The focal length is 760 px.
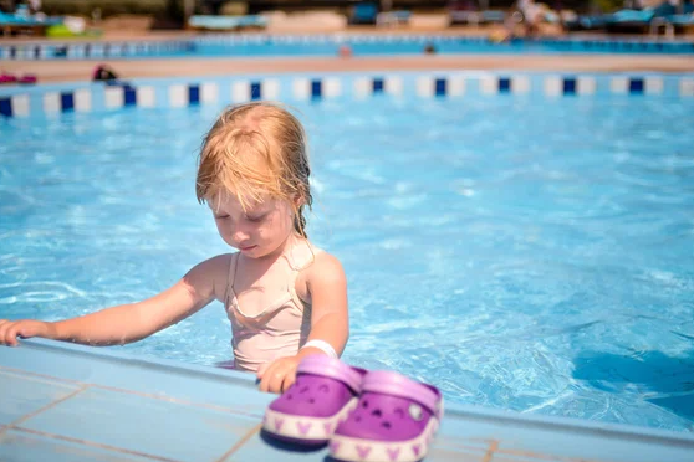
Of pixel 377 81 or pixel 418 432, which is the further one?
pixel 377 81

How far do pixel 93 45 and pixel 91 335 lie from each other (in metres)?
18.7

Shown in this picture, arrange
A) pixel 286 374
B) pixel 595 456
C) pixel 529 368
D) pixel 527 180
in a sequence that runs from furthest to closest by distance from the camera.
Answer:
1. pixel 527 180
2. pixel 529 368
3. pixel 286 374
4. pixel 595 456

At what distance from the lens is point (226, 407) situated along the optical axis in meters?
1.59

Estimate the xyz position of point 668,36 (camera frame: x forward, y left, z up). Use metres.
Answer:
(23.23, -9.83, 5.95)

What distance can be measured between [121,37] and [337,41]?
25.8ft

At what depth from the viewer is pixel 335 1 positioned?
5063 centimetres

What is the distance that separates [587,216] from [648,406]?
279 cm

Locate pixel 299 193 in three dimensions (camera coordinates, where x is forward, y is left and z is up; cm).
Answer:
(207, 13, 10)

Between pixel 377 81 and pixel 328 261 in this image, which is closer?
pixel 328 261

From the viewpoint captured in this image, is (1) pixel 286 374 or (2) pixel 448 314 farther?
(2) pixel 448 314

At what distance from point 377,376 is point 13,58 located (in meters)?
16.3

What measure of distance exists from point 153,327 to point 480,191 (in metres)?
4.22

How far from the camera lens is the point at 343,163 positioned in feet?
23.8

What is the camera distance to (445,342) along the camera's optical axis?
132 inches

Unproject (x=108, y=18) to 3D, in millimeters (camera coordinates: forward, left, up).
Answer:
(42354, 13251, 11867)

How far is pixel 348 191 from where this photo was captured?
621 centimetres

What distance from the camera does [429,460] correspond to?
1.39m

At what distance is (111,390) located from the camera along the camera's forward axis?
1.66 meters

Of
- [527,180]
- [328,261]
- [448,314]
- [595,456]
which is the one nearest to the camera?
[595,456]

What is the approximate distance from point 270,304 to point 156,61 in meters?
13.7

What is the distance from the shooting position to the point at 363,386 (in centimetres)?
148

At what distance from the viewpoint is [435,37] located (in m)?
29.1
